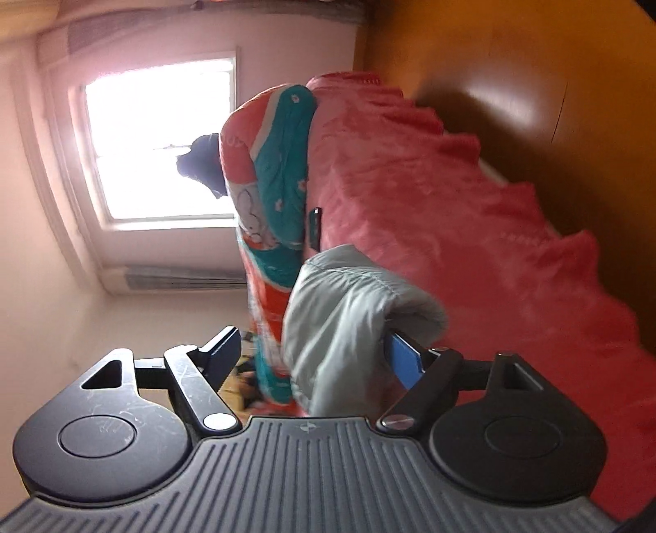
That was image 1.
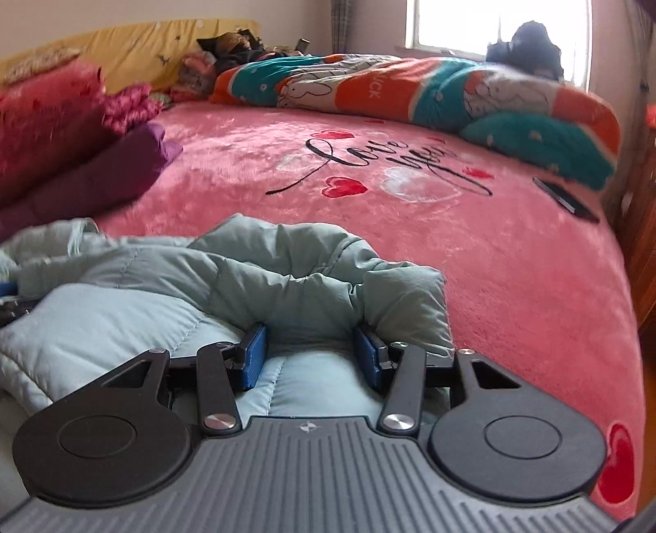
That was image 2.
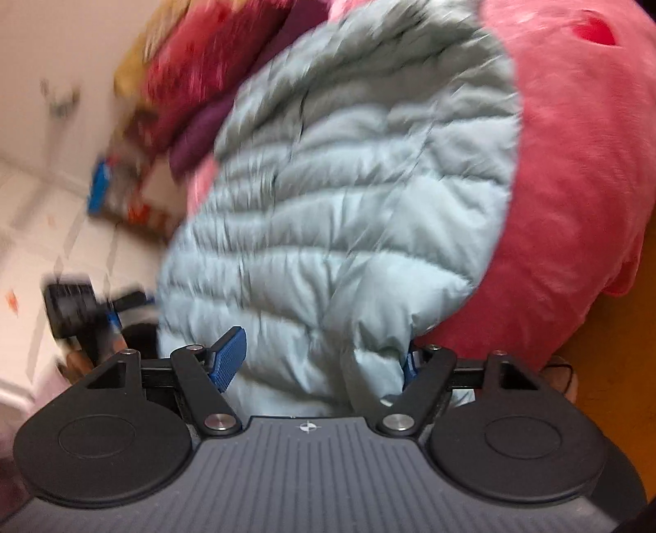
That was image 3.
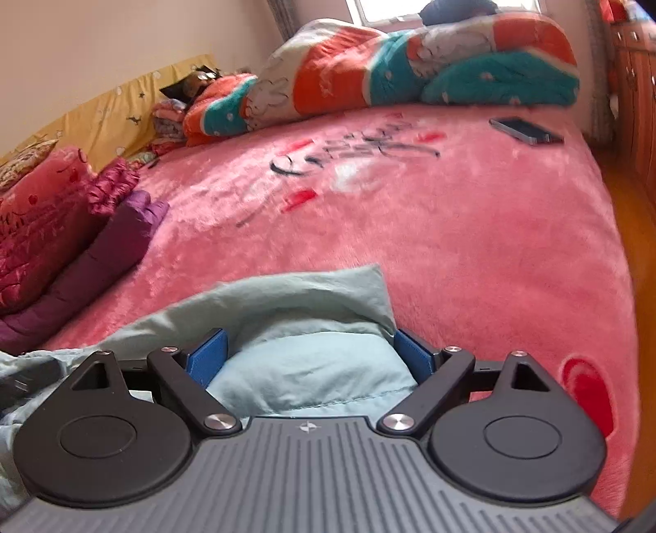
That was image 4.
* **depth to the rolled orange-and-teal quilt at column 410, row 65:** 0.56 meters.
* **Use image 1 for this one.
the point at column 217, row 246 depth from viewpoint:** 2.52 meters.
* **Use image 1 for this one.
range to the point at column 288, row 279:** 0.91 meters.
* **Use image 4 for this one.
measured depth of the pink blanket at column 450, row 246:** 0.20 meters.
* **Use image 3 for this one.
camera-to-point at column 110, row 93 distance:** 1.43 meters.
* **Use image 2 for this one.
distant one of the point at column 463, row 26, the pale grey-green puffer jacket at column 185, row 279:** The point at column 463, row 26.
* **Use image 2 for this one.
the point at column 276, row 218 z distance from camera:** 0.22 meters.
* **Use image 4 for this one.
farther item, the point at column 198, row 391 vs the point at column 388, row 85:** The point at column 388, row 85.
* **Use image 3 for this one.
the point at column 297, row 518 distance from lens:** 0.03 meters.
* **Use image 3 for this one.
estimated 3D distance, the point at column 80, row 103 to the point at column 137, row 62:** 0.48 meters.
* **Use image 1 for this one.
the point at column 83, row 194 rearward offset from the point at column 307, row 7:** 0.65 meters.
